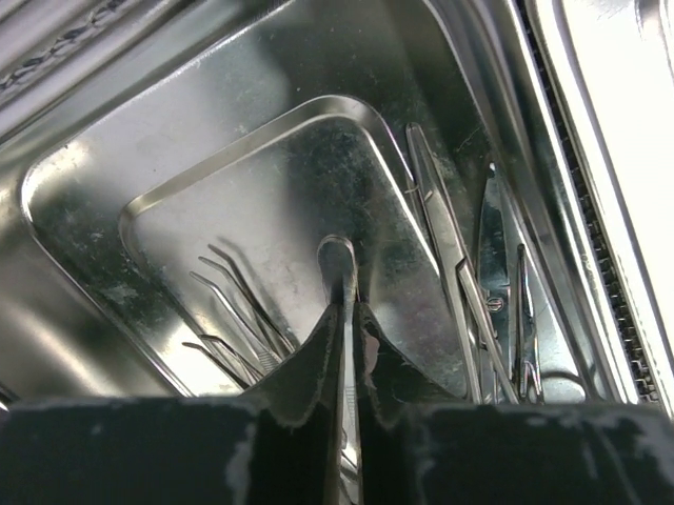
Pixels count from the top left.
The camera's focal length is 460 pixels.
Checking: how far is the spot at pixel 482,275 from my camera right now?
About 148 millimetres.
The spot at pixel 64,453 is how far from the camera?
About 32 millimetres.
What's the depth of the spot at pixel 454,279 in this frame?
About 150 millimetres.
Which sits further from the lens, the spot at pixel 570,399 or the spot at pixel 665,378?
The spot at pixel 570,399.
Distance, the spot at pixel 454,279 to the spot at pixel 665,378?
About 63 millimetres.
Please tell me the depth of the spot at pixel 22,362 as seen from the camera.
About 140 millimetres.
